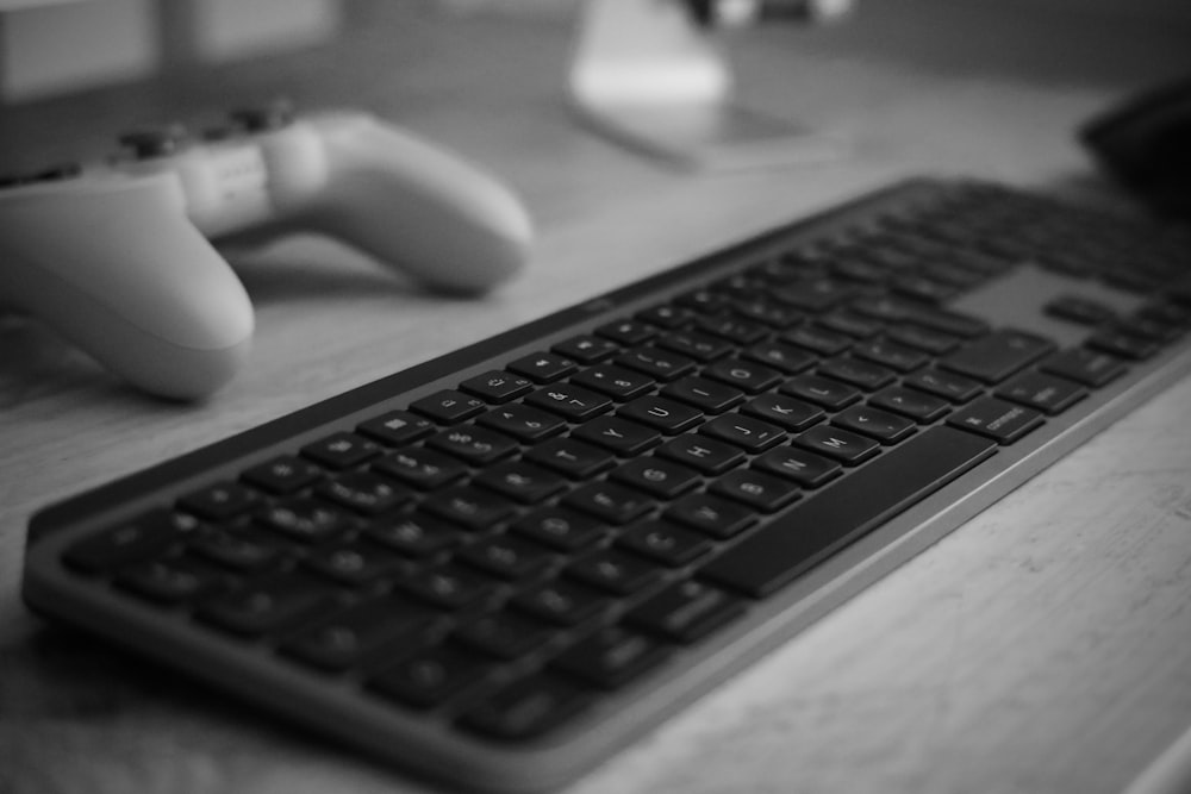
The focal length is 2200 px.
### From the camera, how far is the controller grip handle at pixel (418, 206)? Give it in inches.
The distance between the lens and the controller grip handle at pixel (418, 206) is 27.5 in.

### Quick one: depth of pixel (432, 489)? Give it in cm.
In camera coordinates, pixel (432, 489) has a depth of 52.4 cm.

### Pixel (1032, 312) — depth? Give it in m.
Seen from the camera, pixel (1032, 312) lies at a depth of 0.688 m.

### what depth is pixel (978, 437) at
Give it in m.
The range from the camera to pixel (978, 437) is 0.582 m.

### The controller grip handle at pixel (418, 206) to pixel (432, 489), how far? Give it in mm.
distance from the controller grip handle at pixel (418, 206) to pixel (432, 489) is roughly 193 mm

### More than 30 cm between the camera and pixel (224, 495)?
Yes

